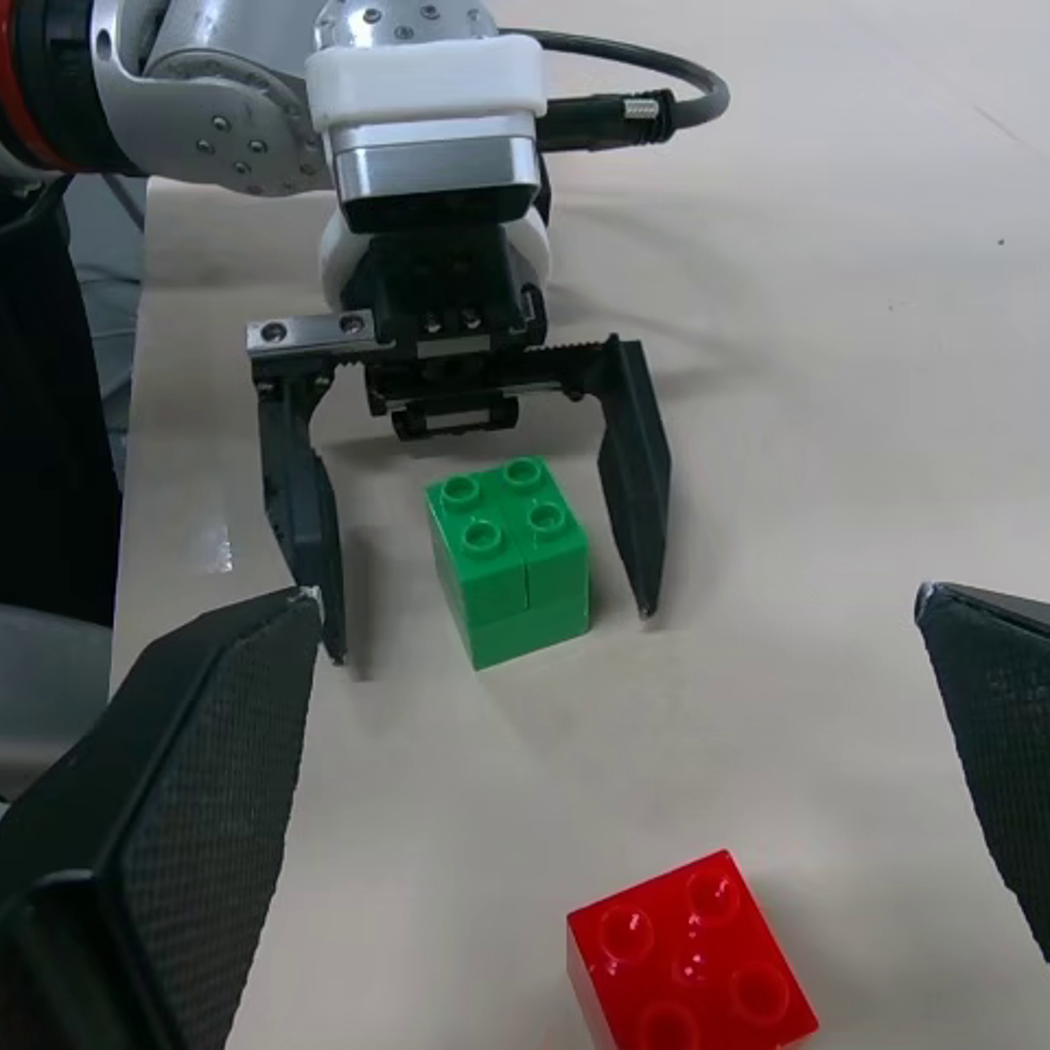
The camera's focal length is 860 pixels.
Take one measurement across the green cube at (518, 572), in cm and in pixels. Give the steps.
True span ≈ 4.5 cm
Edge pixels: (485, 471), (543, 645)
Span in the image = √((543 − 485)² + (645 − 471)²) = 183 px
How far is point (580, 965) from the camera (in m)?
0.140
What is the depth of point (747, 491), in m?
0.244
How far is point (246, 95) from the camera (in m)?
0.233
